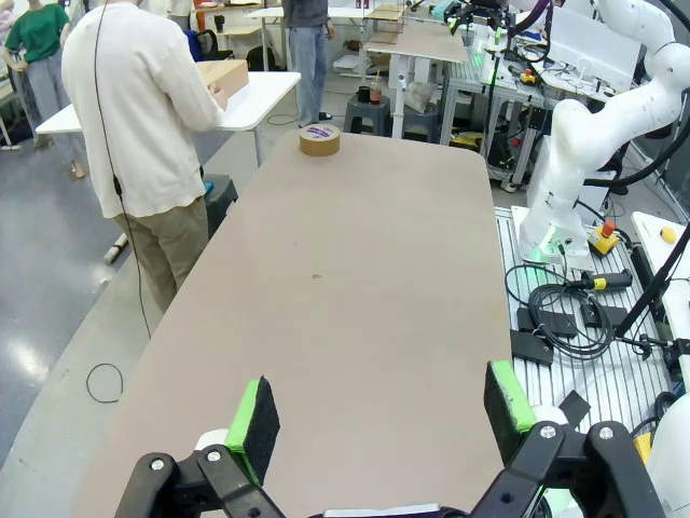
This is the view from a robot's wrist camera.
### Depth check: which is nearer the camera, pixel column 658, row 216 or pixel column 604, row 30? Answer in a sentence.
The closer one is pixel column 604, row 30.

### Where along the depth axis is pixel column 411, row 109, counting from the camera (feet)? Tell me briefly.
Maybe 8.4ft.

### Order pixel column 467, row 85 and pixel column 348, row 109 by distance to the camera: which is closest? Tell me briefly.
Going with pixel column 467, row 85.

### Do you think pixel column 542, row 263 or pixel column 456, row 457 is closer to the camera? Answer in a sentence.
Pixel column 456, row 457 is closest.

